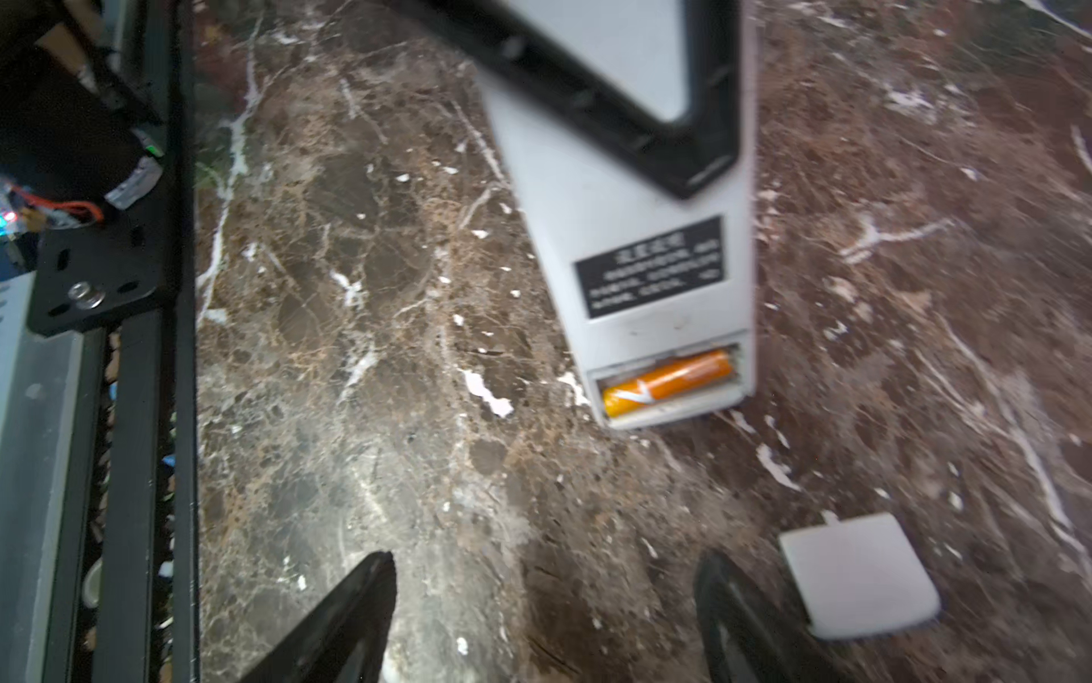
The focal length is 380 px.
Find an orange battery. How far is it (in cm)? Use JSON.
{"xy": [695, 371], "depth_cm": 11.9}
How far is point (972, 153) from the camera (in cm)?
23.5
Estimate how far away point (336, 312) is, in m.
0.211
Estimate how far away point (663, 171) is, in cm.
8.1
